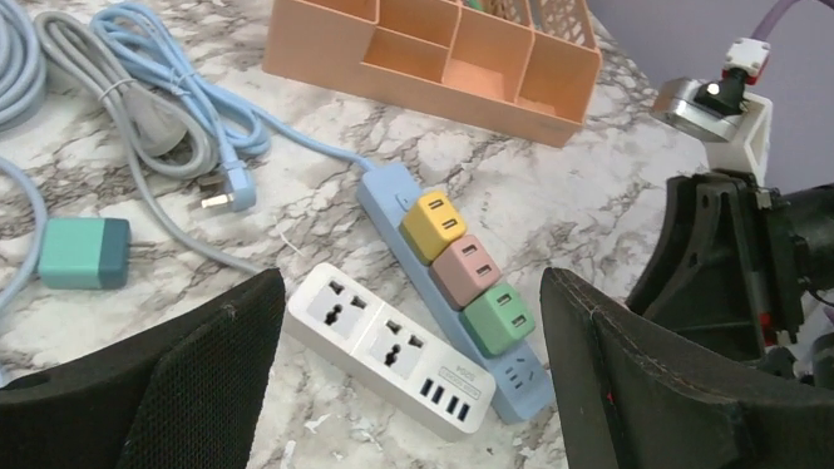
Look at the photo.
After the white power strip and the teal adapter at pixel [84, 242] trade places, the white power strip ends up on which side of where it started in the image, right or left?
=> Left.
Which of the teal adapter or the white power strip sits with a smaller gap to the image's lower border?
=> The white power strip.
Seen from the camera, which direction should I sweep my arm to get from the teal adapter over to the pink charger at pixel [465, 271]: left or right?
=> Right.
